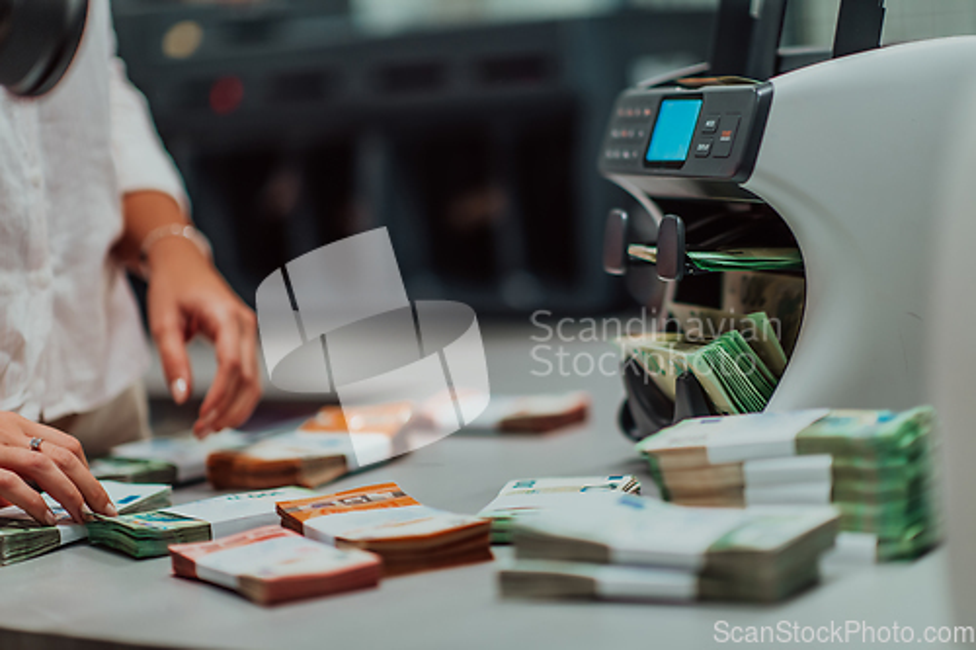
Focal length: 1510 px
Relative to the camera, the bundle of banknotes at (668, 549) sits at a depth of 71 cm.
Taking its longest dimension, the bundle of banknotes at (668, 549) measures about 15 cm.
